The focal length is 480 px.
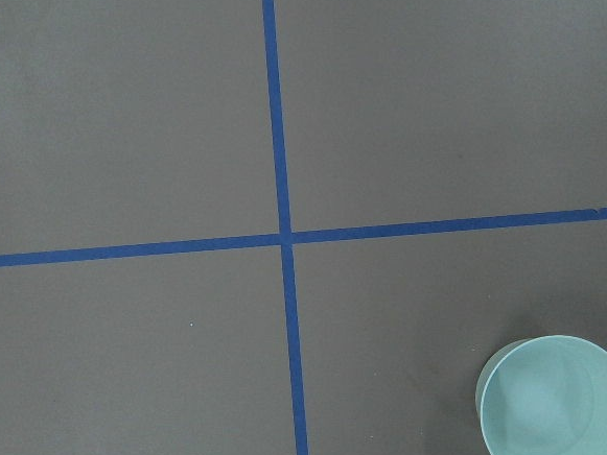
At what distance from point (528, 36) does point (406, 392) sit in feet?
1.081

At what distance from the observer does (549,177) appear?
1.379ft

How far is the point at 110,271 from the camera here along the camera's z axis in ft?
1.386

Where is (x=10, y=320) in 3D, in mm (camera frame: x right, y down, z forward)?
(-255, 81, 422)

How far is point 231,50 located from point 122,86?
10.1 cm

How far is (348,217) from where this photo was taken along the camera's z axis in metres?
0.421

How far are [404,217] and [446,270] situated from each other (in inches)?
2.30

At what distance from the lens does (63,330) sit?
0.421 meters

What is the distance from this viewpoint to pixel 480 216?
0.420m

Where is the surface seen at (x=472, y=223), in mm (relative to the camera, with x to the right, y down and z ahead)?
(147, -3, 420)

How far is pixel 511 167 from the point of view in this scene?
16.58 inches

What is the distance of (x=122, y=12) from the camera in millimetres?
431

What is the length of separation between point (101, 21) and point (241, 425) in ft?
1.232

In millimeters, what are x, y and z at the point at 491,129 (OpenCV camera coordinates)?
(164, -85, 422)

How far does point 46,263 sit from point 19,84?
0.530 feet

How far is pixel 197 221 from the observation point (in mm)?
423

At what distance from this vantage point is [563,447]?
40.6 centimetres

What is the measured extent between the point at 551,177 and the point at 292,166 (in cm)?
22.6
